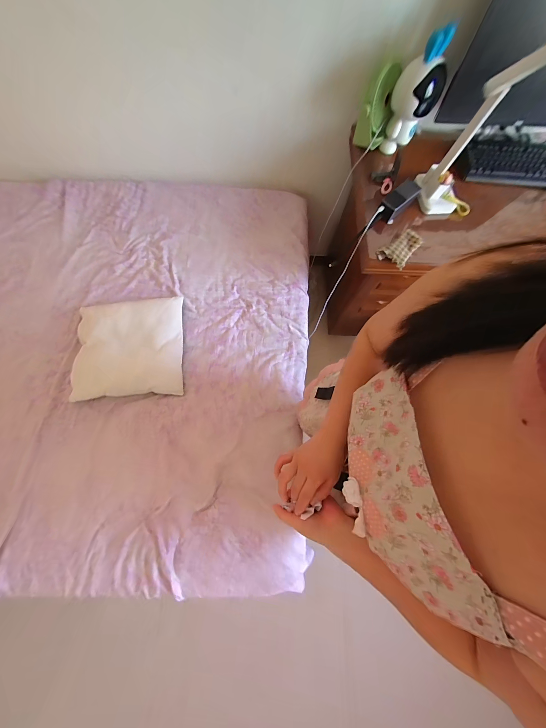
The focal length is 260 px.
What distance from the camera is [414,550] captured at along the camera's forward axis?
25.3 cm

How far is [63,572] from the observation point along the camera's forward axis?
72.7 cm

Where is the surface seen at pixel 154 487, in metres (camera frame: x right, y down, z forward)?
(-0.371, 0.387, 0.798)

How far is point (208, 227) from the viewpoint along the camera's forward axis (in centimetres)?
110.4

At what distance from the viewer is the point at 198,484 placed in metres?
0.800

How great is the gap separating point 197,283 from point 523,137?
120.5 centimetres

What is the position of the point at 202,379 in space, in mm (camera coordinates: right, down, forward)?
(-249, 55, 902)

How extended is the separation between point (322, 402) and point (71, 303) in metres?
1.011

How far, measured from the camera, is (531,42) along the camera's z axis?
614 millimetres

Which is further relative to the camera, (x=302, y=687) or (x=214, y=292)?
(x=302, y=687)

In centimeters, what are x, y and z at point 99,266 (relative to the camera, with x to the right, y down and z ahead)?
(-70.0, -39.4, 103.3)

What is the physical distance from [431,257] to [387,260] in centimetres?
12.5

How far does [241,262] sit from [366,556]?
970mm

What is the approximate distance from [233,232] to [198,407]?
29.33 inches

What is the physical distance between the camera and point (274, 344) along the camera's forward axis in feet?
3.154

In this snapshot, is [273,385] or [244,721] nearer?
[273,385]

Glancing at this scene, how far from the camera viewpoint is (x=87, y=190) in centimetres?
119.6

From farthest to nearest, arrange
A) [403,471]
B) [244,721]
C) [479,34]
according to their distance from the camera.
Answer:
1. [244,721]
2. [479,34]
3. [403,471]

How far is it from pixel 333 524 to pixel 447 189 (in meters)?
0.913

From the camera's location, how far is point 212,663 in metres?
1.618

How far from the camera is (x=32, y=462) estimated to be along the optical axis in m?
0.828

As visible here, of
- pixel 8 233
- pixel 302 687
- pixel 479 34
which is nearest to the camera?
pixel 479 34

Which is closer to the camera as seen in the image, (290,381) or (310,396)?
(310,396)
